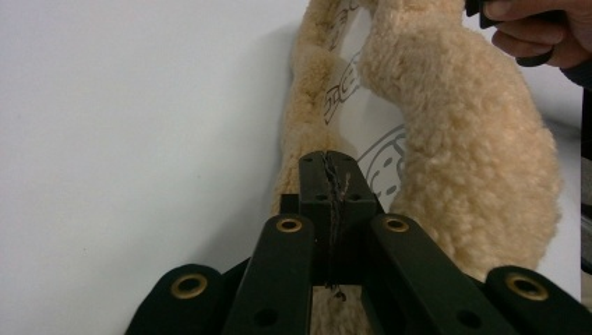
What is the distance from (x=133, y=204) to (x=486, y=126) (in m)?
0.169

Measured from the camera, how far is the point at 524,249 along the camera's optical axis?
7.9cm

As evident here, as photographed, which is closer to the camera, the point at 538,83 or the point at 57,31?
the point at 57,31

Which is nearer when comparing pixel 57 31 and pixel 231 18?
pixel 57 31

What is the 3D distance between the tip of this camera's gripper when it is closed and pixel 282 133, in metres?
0.095

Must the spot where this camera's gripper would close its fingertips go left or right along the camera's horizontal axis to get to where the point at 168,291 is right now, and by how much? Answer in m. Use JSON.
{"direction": "left", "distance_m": 0.034}

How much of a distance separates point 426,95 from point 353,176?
0.119ft

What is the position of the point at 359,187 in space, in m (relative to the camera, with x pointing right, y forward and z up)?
(0.019, 0.089, -0.006)

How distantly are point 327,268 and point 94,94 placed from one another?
0.689 ft

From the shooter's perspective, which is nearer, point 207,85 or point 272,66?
point 207,85

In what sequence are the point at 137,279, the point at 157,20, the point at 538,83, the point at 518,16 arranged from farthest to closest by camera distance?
the point at 538,83 → the point at 157,20 → the point at 518,16 → the point at 137,279

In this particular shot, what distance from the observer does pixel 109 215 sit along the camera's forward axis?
0.161 meters

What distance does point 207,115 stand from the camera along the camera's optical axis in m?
0.218

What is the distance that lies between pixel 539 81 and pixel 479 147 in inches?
14.70

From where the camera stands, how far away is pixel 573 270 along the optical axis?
0.651 ft

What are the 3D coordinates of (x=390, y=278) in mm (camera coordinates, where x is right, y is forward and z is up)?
(20, 63, -23)

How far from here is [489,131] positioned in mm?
83

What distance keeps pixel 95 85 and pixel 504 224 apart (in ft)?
0.820

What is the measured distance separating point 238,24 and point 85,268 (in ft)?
0.820

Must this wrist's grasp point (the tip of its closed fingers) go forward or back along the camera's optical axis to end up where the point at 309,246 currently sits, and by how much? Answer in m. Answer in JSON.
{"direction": "back", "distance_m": 0.044}

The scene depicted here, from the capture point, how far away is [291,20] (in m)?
0.325

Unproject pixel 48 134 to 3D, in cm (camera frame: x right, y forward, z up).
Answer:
(-15.1, 18.3, 2.0)

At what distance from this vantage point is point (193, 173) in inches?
7.34

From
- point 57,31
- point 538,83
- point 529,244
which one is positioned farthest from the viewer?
point 538,83

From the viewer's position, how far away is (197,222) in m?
0.168

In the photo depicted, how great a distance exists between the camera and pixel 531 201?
3.14 inches

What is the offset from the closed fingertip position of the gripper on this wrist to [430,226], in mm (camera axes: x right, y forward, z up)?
(28, -26, -15)
